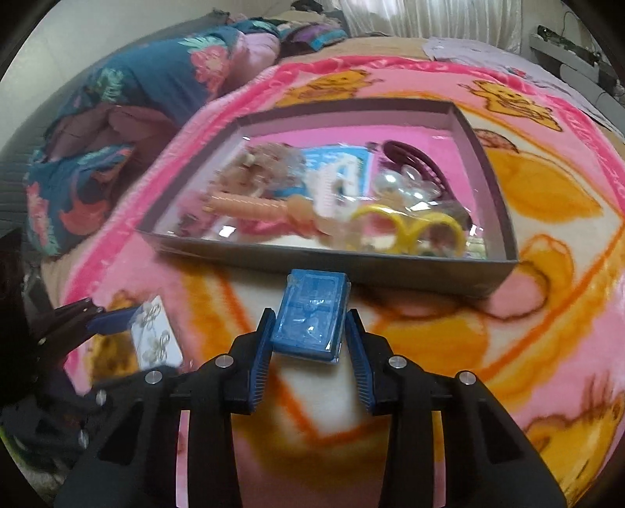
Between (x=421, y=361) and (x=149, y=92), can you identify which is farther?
(x=149, y=92)

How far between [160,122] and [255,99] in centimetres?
24.4

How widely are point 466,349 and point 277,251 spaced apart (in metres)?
0.123

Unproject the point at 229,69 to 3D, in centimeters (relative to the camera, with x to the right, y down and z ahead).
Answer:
(-20.5, -47.7, 44.8)

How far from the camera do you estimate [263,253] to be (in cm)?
14.1

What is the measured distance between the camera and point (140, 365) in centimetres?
11.5

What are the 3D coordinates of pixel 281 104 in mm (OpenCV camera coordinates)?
(-53, -289, 387)

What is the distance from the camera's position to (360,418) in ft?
0.326

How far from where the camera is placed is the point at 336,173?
171 mm

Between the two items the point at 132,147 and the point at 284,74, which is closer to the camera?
the point at 132,147

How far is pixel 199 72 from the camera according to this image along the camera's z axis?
1.275 ft

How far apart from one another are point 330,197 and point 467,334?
123mm

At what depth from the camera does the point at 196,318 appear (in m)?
0.159

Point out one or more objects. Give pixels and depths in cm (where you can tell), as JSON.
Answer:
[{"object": "open grey box", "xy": [352, 270]}, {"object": "dark purple hair clip", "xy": [414, 161], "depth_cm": 16.5}, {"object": "blue packet", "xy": [308, 319], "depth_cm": 10.6}, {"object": "white earring card", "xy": [155, 332], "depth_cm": 12.6}]

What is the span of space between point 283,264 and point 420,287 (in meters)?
0.084

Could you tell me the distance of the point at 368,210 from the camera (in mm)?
130

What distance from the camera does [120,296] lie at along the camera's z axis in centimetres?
20.2

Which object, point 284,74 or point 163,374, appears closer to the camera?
point 163,374
